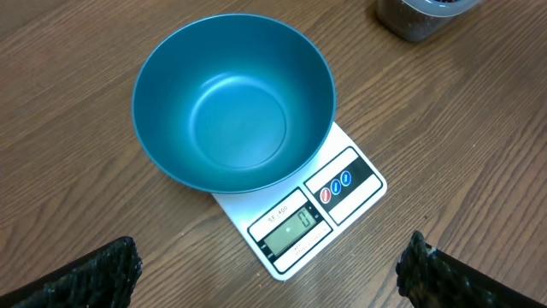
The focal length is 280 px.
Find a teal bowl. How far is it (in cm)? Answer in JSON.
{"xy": [234, 103], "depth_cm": 29.8}
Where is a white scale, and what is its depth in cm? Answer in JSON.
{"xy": [289, 217], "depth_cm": 27.5}
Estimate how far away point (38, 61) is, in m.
0.358
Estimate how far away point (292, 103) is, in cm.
29.3
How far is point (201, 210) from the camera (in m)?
0.295
